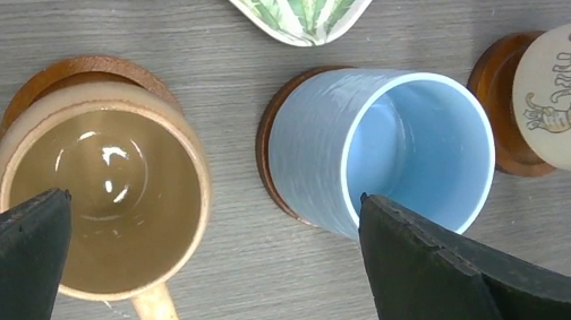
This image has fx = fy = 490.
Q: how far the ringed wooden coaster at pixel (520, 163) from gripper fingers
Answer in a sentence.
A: The ringed wooden coaster at pixel (520, 163) lies roughly 30.9 cm from the fingertips.
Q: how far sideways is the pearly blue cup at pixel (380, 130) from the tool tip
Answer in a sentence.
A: The left-right offset of the pearly blue cup at pixel (380, 130) with respect to the end effector is 10.8 cm to the right.
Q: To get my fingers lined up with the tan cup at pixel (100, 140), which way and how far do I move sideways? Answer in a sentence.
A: In the left-right direction, the tan cup at pixel (100, 140) is displaced from the claw by 6.6 cm to the left.
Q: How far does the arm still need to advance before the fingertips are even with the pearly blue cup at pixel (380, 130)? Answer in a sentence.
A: For the fingertips to be even with the pearly blue cup at pixel (380, 130), the arm must advance 13.5 cm.
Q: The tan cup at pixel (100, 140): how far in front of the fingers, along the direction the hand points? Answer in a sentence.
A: Depth-wise, along the approach, the tan cup at pixel (100, 140) lies in front of the fingers by 9.8 cm.
